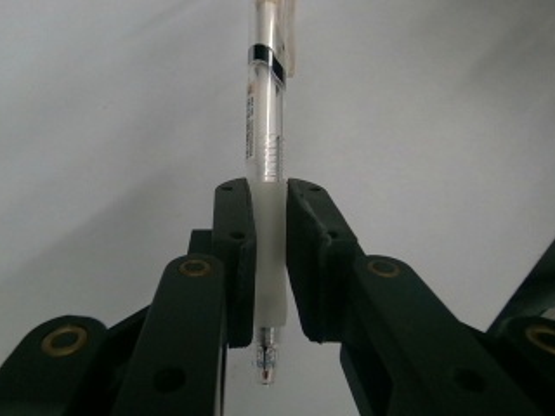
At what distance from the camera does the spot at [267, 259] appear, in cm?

9.7 centimeters

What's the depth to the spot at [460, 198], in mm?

207 millimeters

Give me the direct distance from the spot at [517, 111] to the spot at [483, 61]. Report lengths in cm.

3.6 centimeters

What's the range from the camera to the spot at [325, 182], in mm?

180 millimeters

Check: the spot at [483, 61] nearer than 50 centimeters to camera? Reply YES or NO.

YES

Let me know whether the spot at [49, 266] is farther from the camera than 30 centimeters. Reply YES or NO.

NO

